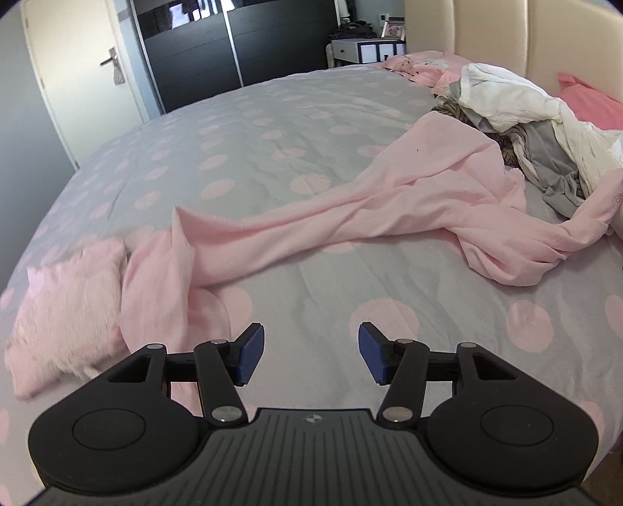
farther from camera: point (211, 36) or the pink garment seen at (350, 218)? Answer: Point (211, 36) is deeper.
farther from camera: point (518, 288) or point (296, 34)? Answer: Point (296, 34) is deeper.
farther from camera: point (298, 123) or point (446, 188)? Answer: Point (298, 123) is deeper.
